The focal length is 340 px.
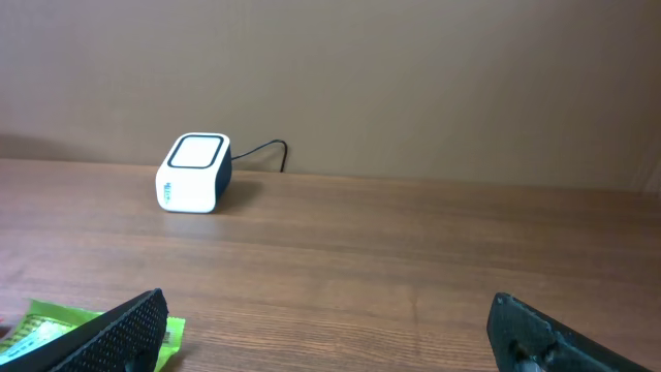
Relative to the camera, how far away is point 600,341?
0.307 metres

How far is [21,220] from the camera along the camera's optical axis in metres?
0.468

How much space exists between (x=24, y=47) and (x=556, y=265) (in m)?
0.897

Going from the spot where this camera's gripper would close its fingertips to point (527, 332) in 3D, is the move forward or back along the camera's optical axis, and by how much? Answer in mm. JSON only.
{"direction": "back", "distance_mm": 18}

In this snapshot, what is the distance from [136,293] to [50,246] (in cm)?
16.9

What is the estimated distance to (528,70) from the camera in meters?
0.531

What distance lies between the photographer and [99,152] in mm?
661

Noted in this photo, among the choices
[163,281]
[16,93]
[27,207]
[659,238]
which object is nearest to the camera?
[163,281]

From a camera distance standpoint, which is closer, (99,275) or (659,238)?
(99,275)

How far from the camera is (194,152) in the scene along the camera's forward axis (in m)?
0.516

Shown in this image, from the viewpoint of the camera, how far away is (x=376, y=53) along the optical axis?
21.26 inches

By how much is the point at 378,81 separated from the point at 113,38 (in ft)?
1.501

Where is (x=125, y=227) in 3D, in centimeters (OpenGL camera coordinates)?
(-27.7, -5.9, -45.7)

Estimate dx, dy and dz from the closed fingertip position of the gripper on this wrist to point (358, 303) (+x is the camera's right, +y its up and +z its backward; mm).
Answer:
(33, -87, -250)

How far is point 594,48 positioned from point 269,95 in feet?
1.707

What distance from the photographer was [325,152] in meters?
0.621

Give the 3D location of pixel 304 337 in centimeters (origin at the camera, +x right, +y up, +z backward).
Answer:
(-2.1, -13.9, -30.5)

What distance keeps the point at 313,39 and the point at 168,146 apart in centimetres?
34.1

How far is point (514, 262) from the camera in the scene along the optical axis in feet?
1.334

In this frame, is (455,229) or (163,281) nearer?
(163,281)

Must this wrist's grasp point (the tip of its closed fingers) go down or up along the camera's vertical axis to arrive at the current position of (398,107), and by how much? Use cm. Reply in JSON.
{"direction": "up", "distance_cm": 16.7}

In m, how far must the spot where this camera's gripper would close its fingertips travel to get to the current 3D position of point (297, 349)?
0.228

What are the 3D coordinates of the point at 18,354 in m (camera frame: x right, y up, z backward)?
(-0.237, -0.130, -0.255)

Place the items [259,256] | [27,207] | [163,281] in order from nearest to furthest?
[163,281] < [259,256] < [27,207]

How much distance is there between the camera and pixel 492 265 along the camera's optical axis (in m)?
0.402

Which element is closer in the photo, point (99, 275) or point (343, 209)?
point (99, 275)

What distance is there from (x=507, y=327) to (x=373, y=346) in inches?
9.38
